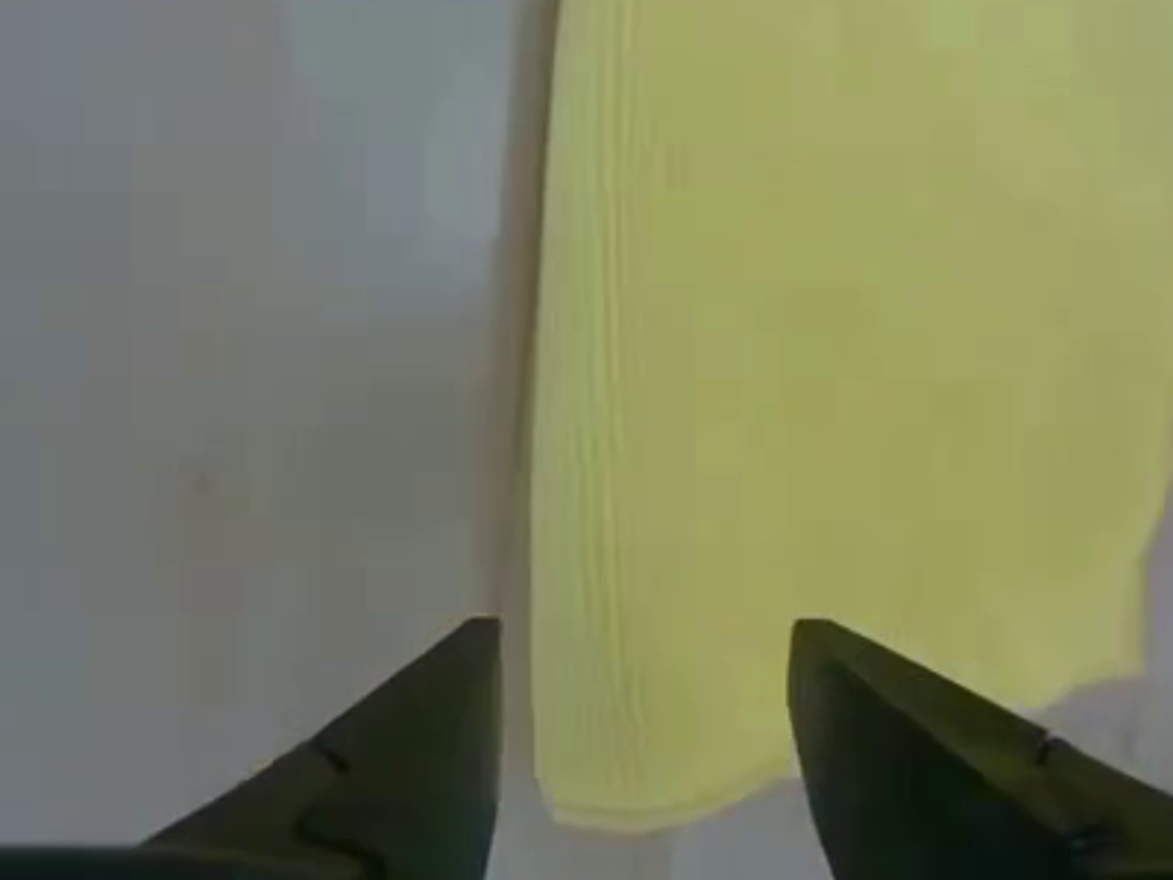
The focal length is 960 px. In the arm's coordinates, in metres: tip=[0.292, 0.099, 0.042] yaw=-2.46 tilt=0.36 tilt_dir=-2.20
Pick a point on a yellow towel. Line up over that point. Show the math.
Yellow towel: at (890, 151)
Where the gripper would land: (503, 514)
Offset right in the picture ≈ 0.075 m
Offset up in the picture ≈ 0.060 m
Picture right, in the arm's axes = (cos(yaw), sin(yaw)) = (cos(-2.46), sin(-2.46)) = (-0.777, -0.630)
Picture up, in the arm's axes = (-sin(yaw), cos(yaw)) = (0.630, -0.777)
Move = offset right * picture right + offset up * picture up = 0.075 * (-0.777, -0.630) + 0.060 * (0.630, -0.777) = (-0.020, -0.094) m
Goal = tip + move = (0.292, 0.099) + (-0.020, -0.094) = (0.272, 0.005) m
Length of the move = sqrt((-0.020)^2 + (-0.094)^2) = 0.096 m
Lined up already (within 0.02 m)? 0.096 >= 0.02, so no
